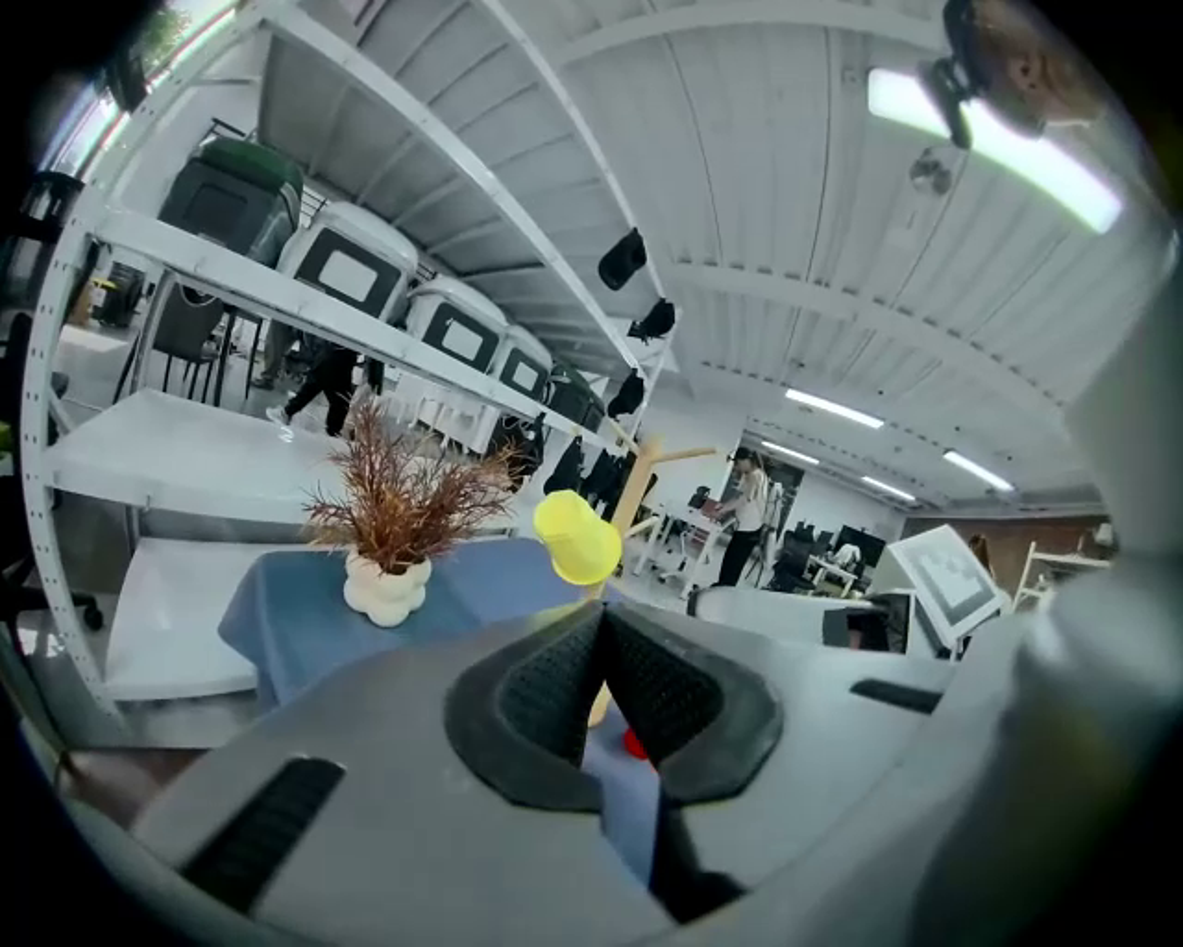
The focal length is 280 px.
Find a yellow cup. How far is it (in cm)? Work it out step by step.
Location: (581, 544)
Endpoints: (553, 561), (598, 516)
Span in pixels = sqrt((598 - 553)**2 + (561 - 516)**2) = 64 px
Physical span ~ 5.5 cm
Distance = focal length * physical span / span in pixels = 280 * 5.5 / 64 = 24.1 cm
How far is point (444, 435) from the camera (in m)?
3.522
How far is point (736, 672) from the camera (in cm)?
5.6
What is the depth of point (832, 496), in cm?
428.9
